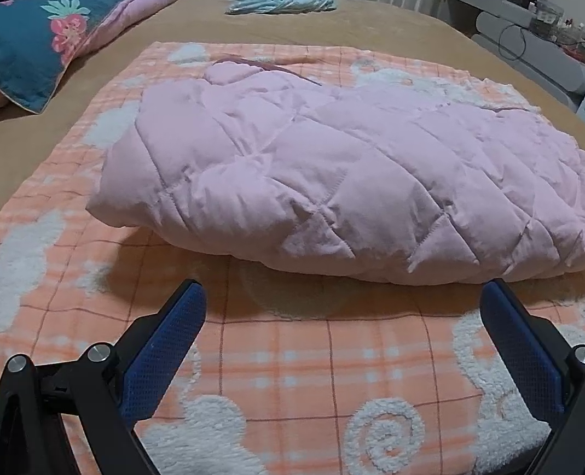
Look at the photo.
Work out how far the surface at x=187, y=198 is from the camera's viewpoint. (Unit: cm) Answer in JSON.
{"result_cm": 21.0}
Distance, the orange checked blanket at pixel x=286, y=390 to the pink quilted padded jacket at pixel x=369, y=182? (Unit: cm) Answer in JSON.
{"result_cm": 16.0}
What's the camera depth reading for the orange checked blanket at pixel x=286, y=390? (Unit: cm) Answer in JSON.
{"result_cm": 22.7}
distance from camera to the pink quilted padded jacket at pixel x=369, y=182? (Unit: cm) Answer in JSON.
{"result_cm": 22.7}
